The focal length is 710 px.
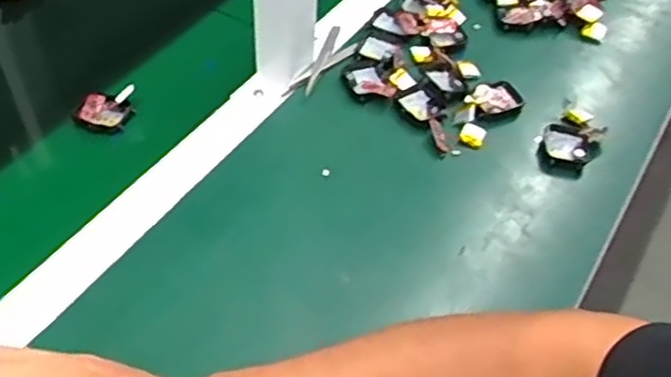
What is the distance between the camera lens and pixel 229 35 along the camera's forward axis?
702 millimetres

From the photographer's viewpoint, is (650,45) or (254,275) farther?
(650,45)

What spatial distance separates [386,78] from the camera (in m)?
0.635

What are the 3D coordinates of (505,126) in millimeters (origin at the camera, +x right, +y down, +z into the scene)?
(147, -53, 612)

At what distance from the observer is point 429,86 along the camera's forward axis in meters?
0.628

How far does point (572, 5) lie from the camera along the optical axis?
2.276 feet

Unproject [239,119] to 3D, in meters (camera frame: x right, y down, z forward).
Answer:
(-0.082, -0.059, 0.601)

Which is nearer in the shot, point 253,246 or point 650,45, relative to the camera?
point 253,246

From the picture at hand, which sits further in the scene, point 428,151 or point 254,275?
point 428,151

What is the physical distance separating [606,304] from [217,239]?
46.73 inches

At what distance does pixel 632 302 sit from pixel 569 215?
106.8cm

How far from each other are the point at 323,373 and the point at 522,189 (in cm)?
25.8

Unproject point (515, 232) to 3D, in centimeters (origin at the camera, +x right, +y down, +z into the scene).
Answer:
(13.9, 3.5, 54.9)

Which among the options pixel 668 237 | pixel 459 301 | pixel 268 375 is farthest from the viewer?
pixel 668 237

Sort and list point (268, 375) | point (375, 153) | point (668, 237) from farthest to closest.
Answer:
1. point (668, 237)
2. point (375, 153)
3. point (268, 375)

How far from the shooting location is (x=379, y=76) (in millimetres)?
633

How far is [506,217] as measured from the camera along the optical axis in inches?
21.91

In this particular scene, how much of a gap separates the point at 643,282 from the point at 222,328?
1232 mm

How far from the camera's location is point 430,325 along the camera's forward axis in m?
0.432

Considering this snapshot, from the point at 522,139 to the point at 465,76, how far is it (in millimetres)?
82

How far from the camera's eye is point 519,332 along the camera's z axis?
416 mm

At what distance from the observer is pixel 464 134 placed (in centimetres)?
60.2
